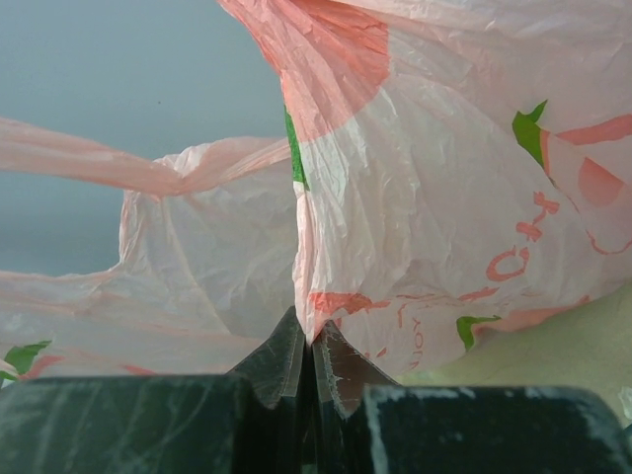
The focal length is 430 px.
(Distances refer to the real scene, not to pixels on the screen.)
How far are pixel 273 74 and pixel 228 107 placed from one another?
62 mm

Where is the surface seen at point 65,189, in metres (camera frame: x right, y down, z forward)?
(-0.286, -0.055, 0.486)

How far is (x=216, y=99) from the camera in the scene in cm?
47.8

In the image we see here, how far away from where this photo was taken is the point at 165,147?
19.41 inches

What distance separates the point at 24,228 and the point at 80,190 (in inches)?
3.30

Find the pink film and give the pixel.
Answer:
(441, 197)

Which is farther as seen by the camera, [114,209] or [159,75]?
[114,209]

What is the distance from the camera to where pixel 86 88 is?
0.429 m

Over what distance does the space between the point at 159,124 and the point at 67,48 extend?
10.9 centimetres

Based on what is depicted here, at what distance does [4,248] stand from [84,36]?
0.898 feet

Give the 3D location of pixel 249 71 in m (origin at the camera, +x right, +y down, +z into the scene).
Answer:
(-0.073, -0.181, 0.470)

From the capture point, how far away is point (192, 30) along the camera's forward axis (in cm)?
42.6

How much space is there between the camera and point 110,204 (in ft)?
1.693

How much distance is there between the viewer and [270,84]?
1.591 feet

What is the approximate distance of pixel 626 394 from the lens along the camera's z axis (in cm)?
24.5

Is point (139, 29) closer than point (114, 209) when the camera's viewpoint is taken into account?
Yes

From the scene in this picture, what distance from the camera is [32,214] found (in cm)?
49.2
